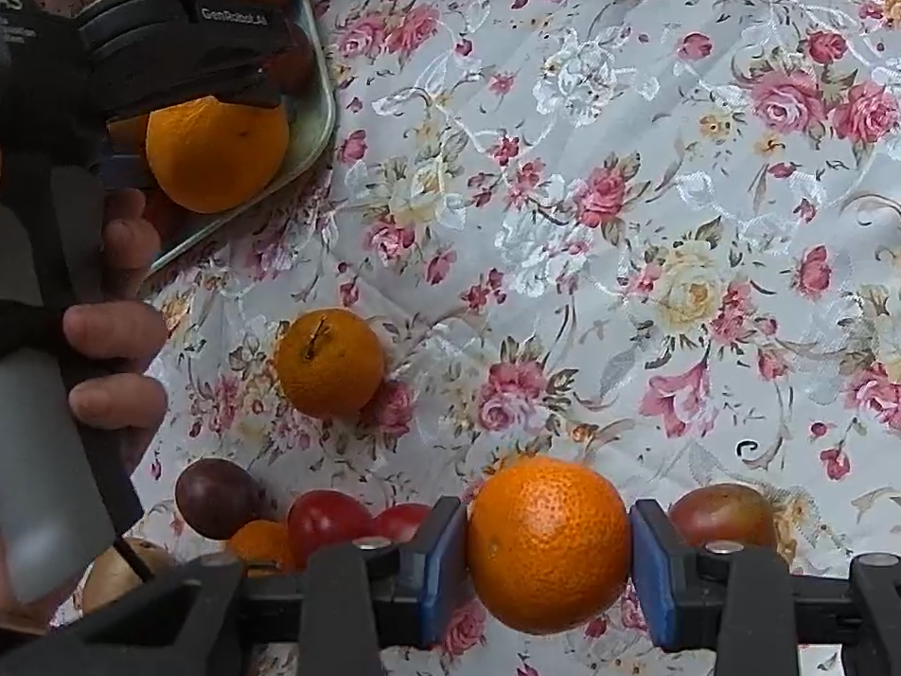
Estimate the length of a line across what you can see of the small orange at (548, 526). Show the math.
Actual size ≈ 3.3 cm
Opposite edges: (548, 457), (548, 633)
Size in pixels = 633 - 457 = 176 px
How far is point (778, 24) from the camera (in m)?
0.255
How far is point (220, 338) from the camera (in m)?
0.302
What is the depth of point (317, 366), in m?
0.247
